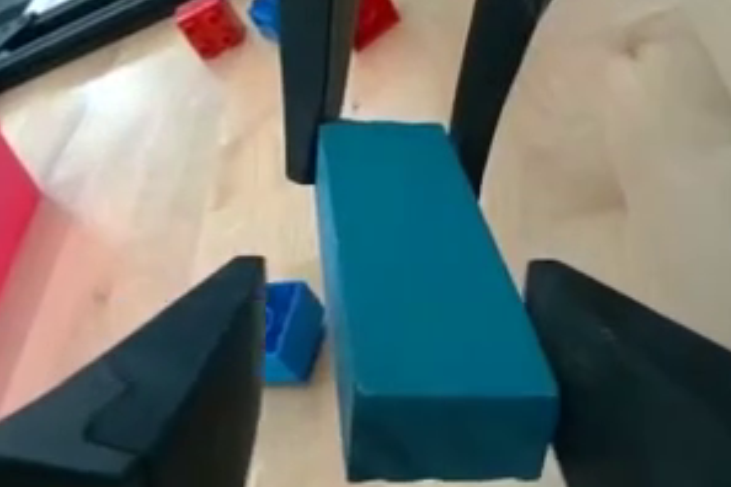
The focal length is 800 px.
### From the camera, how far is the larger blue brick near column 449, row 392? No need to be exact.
Around 9 centimetres.

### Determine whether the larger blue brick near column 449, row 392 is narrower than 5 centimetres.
Yep.

